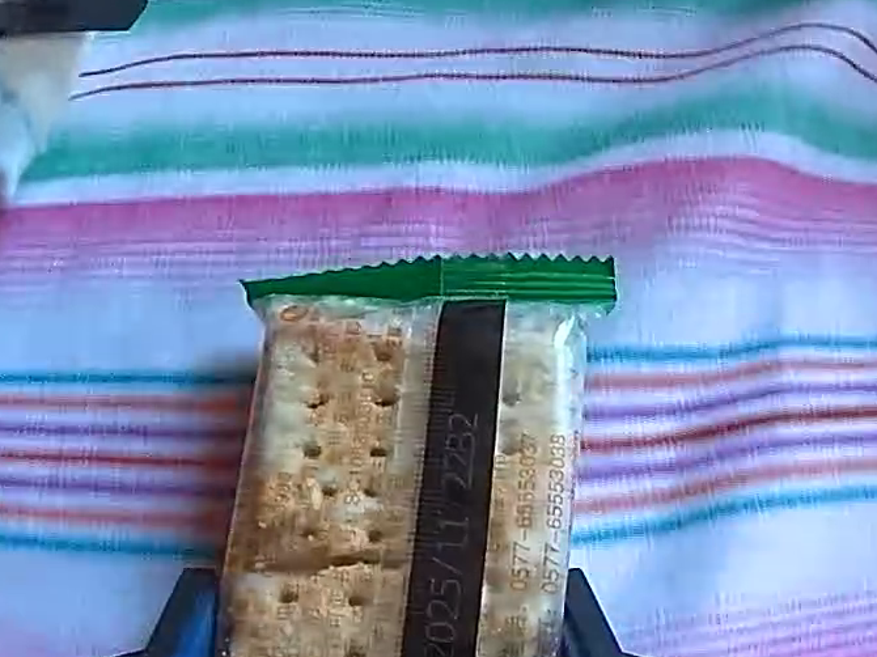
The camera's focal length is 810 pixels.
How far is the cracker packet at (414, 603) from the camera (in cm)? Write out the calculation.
True span ≈ 4.5 cm
Opposite edges: (221, 590), (562, 614)
Span in the image = sqrt((562 - 221)^2 + (614 - 590)^2) = 342 px
Distance = focal length * true span / span in the image = 810 * 4.5 / 342 = 10.7 cm
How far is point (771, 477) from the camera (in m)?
0.129
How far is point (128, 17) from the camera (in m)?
0.145
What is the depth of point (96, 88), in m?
0.167
